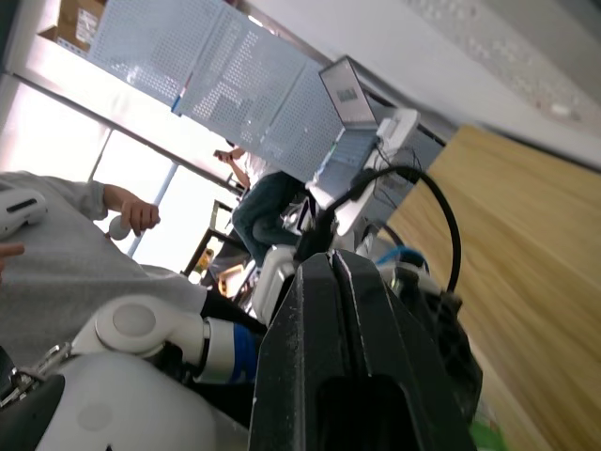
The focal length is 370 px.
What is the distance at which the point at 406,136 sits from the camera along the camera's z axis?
0.933 meters

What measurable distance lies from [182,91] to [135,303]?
1.277m

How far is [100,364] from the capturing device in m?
0.279

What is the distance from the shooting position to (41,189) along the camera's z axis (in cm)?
84.1

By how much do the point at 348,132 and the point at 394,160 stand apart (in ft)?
1.216

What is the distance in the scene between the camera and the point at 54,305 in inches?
25.97

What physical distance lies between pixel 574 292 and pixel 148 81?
1.491m

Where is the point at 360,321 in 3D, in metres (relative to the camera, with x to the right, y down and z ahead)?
(0.011, 0.017, 0.066)

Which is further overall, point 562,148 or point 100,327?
point 562,148

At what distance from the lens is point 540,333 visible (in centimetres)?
39.3

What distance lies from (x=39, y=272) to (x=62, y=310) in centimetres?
9.9

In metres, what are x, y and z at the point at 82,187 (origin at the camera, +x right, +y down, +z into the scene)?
(-0.558, -0.099, 0.918)

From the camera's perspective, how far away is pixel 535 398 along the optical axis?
367 mm

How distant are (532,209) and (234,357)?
0.416 metres

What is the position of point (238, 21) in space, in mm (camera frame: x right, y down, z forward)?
(-238, -762, 1342)

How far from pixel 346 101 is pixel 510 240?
79.8 centimetres

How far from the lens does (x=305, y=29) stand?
107.5 cm

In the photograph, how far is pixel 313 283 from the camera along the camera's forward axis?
0.076m

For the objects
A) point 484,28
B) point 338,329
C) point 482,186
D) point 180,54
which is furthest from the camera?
point 180,54

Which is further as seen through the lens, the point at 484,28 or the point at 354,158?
the point at 354,158

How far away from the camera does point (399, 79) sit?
0.851 metres

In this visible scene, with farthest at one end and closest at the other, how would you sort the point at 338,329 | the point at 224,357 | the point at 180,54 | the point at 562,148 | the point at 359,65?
the point at 180,54 → the point at 359,65 → the point at 562,148 → the point at 224,357 → the point at 338,329

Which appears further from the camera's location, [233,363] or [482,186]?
[482,186]
